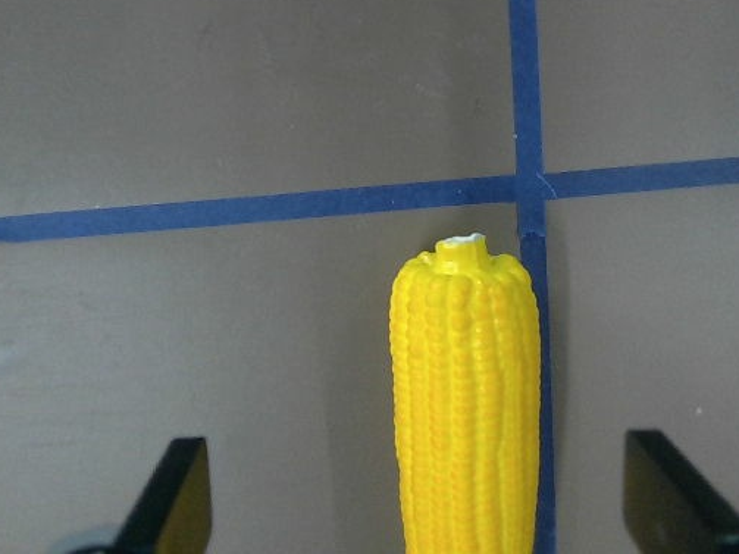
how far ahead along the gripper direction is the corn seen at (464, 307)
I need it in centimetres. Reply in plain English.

Close to 5.7 cm.

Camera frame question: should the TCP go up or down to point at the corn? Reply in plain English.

Up from the camera's view.

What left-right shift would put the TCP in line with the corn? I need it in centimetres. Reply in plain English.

It comes to 2.0 cm to the right.

